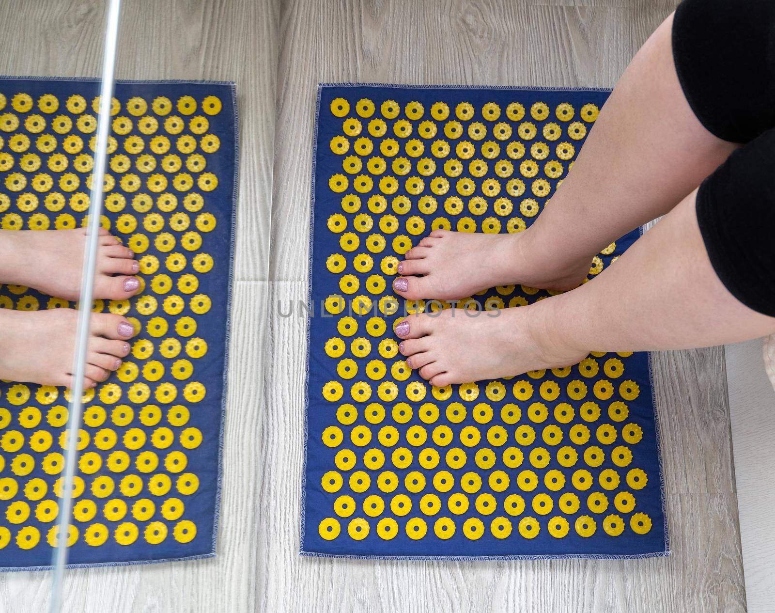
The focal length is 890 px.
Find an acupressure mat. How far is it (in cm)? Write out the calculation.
Location: (479, 429)
Edge pixels: (401, 88), (506, 557)
Size in pixels = sqrt((506 - 401)^2 + (557 - 88)^2) = 481 px
Actual size: about 60.0 cm
Depth = focal length * actual size / size in pixels = 890 * 60.0 / 481 = 111.0 cm
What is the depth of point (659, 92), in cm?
83.9
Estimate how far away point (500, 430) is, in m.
1.10
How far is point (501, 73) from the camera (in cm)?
123.4
